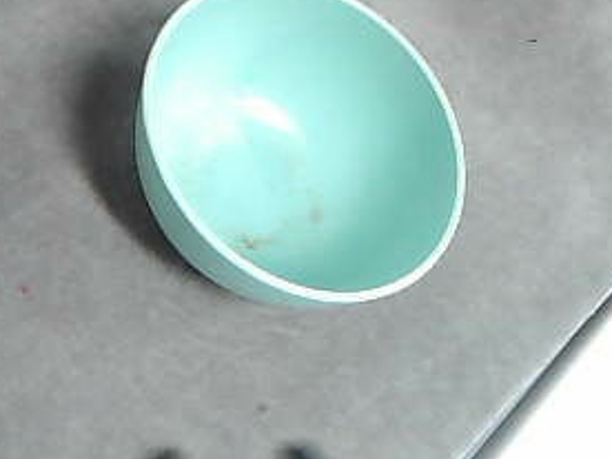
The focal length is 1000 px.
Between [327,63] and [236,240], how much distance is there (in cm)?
7.7

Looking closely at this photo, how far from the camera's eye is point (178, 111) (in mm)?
374

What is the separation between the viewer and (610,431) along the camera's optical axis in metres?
0.419

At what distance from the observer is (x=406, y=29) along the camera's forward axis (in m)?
0.453

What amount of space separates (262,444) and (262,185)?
99 mm

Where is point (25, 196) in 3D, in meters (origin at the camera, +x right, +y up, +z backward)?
(-0.096, 0.011, -0.340)

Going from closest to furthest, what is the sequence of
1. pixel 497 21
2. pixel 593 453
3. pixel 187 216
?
pixel 187 216
pixel 593 453
pixel 497 21

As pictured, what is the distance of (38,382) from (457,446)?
0.160m

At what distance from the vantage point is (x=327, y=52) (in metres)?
0.384

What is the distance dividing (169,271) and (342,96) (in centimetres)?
9.7

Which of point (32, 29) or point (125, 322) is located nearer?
point (125, 322)

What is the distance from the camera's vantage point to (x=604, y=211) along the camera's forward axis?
0.465 m

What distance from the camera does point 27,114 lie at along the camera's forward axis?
1.153ft

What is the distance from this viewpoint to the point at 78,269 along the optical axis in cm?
33.9

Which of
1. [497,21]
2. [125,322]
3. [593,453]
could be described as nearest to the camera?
[125,322]

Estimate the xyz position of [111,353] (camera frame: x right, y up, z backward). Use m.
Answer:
(-0.065, -0.042, -0.334)

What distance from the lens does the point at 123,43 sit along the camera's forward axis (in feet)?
1.252

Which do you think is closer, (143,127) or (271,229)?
(143,127)

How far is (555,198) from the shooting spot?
455 mm

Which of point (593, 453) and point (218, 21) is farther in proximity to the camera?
point (593, 453)

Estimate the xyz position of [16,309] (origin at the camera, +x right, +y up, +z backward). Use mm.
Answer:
(-95, -26, -324)

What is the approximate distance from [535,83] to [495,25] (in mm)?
33

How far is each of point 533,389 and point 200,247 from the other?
0.537 feet
